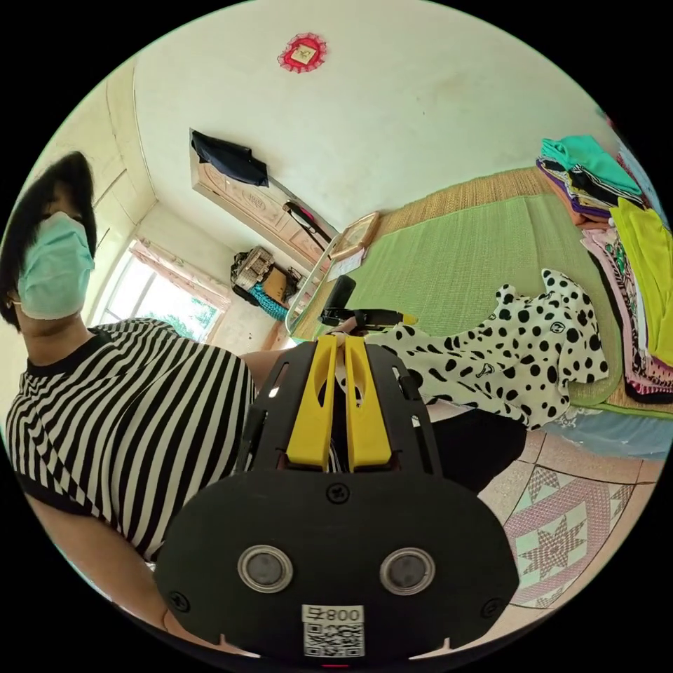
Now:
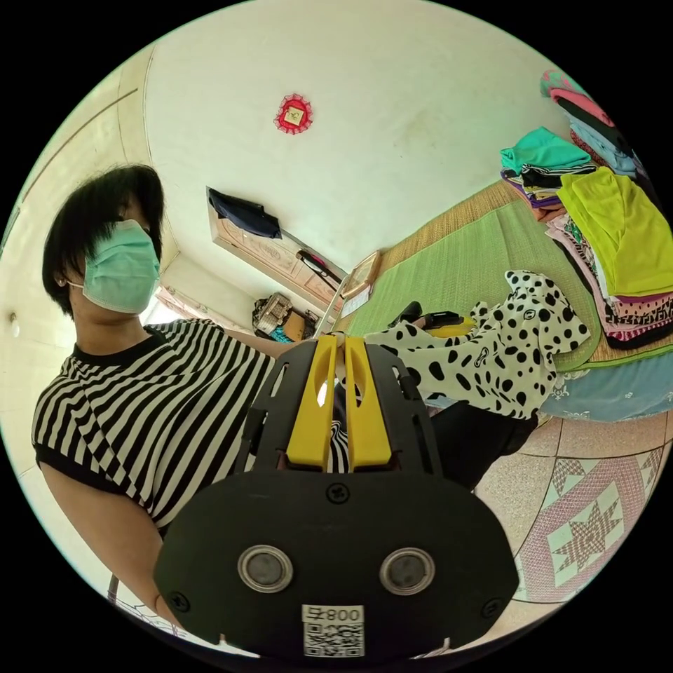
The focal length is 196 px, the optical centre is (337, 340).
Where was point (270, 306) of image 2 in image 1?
[250, 260]
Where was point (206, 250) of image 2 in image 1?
[185, 198]
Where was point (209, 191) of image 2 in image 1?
[193, 133]
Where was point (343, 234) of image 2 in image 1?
[340, 188]
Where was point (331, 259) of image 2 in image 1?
[322, 214]
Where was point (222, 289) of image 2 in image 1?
[200, 241]
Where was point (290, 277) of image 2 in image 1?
[274, 230]
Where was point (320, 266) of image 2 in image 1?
[309, 220]
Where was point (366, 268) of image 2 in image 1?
[362, 229]
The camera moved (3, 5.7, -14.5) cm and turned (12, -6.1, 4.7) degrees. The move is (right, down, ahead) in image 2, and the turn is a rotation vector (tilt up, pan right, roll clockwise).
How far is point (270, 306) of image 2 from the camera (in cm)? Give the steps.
Match in image 1: (250, 260)
Lens distortion: too large to triangulate
Depth ≈ 327.9 cm
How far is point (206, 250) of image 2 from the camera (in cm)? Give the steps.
Match in image 1: (185, 198)
Lens distortion: too large to triangulate
Depth ≈ 300.8 cm
